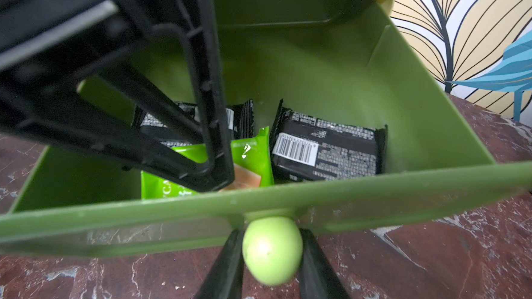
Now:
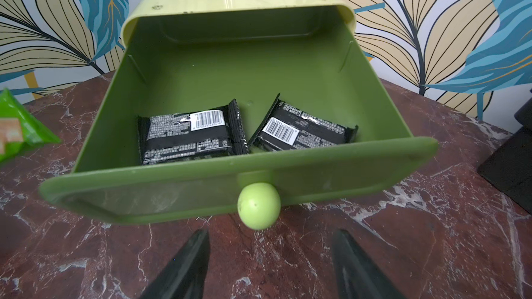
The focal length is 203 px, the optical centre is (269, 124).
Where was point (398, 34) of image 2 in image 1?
[423, 24]
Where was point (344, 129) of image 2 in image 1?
[373, 132]
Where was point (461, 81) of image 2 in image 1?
[496, 77]
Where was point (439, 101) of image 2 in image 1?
[468, 99]
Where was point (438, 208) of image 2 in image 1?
[474, 224]
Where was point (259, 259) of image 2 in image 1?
hidden
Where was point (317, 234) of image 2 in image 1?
[332, 249]
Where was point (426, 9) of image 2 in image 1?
out of view
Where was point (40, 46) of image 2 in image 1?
hidden
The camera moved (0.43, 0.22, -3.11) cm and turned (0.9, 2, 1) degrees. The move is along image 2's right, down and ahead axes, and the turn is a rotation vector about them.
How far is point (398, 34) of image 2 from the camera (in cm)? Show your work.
Match in image 1: (423, 24)
Lens distortion: small, but non-square pixels can throw off triangulation
Estimated depth ≈ 44.5 cm
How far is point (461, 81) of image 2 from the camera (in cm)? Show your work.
Match in image 1: (496, 77)
Lens distortion: small
With the camera's turn undone = (496, 77) rotated by (-0.9, -2, -1) degrees = (479, 78)
Disparity in x = 479 - 461 = 18 px
Pixels from centre = 479 - 269 = 210 px
Depth = (focal length × move right - pixels from centre × move ahead) / disparity = (203 × 0.43 - 210 × (-3.11)) / 18 = (87.29 - (-653.1)) / 18 = 740.39 / 18 = 41.1 cm
